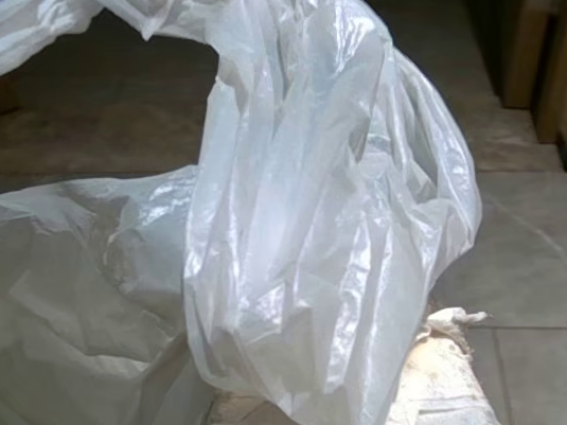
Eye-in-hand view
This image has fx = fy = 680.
Distance, the surface at 556,99 to the surface at 4,109 in metres? Format: JSON Answer: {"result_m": 1.15}
Checking: how far is the surface at 19,138 from my camera right now in metres? Format: JSON Answer: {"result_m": 1.47}
distance from camera to the surface at 556,99 in metres? Format: JSON Answer: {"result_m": 1.28}
